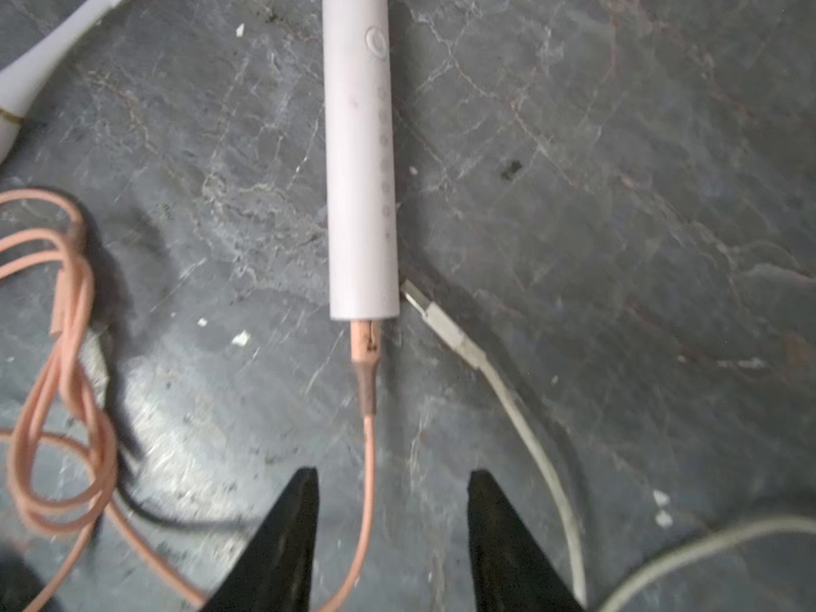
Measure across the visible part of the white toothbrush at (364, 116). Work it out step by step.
Real span ≈ 2.2 cm
Endpoints: (326, 118), (391, 116)
Apparent span = √((391 − 326)² + (118 − 116)²) = 65 px
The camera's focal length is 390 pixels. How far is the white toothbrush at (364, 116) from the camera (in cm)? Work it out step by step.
Depth = focal length × real span ÷ apparent span = 390 × 2.2 ÷ 65 = 13.2 cm
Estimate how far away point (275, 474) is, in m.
0.146
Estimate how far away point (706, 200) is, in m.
0.147
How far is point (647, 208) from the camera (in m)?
0.147
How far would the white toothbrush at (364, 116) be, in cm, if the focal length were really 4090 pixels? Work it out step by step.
Depth = focal length × real span ÷ apparent span = 4090 × 2.2 ÷ 65 = 138.4 cm
